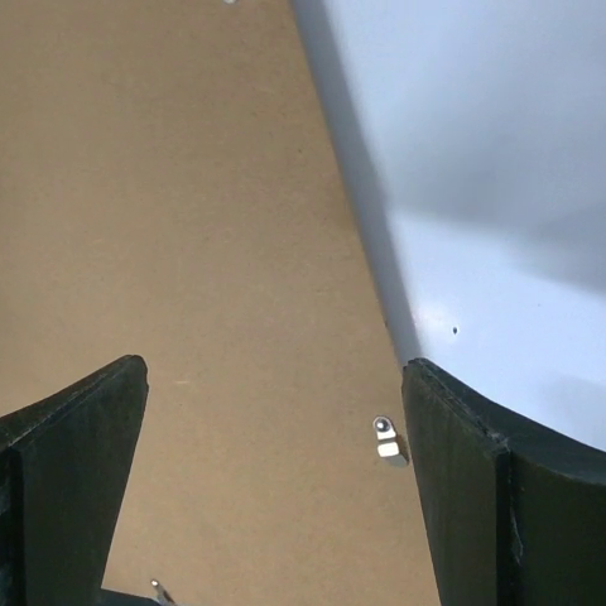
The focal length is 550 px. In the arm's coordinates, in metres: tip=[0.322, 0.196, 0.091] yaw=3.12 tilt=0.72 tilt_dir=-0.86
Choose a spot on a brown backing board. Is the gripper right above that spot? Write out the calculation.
Brown backing board: pixel (112, 190)
Going straight down, the gripper lands at: (367, 301)
Error right in the image: about -0.121 m
Error up in the image: about 0.032 m
Image right, in the arm's axes = (cos(yaw), sin(yaw)) = (cos(3.12), sin(3.12)) = (-1.000, 0.022)
Image up, in the arm's axes = (-sin(yaw), cos(yaw)) = (-0.022, -1.000)
Move = error right * image right + error up * image up = -0.121 * (-1.000, 0.022) + 0.032 * (-0.022, -1.000) = (0.120, -0.035) m
New position = tip + move = (0.322, 0.196) + (0.120, -0.035) = (0.442, 0.161) m
Length of the move = sqrt(0.120^2 + (-0.035)^2) = 0.125 m
Lined up (within 0.02 m)? 0.125 >= 0.02, so no
